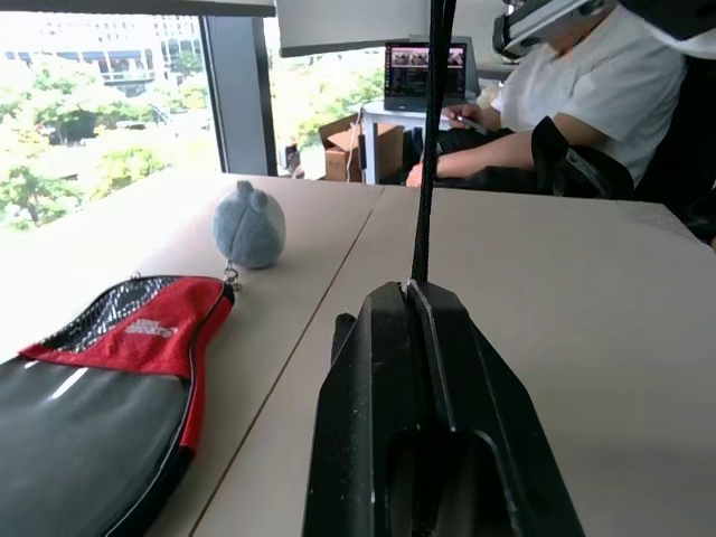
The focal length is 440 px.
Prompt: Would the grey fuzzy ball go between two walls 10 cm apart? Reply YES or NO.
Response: YES

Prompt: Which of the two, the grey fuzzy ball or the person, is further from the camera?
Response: the person

